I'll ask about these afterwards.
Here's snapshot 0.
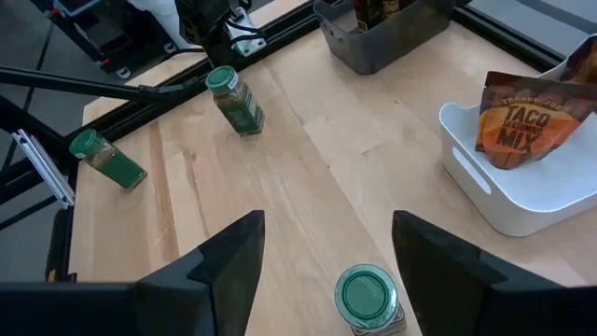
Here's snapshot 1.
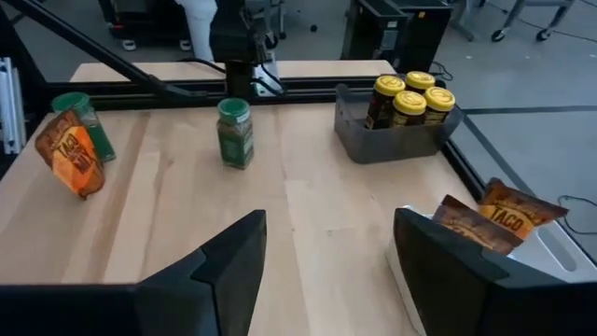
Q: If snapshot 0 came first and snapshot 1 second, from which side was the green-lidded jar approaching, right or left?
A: Left
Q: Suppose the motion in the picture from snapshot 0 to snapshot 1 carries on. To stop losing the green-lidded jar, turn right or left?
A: Right
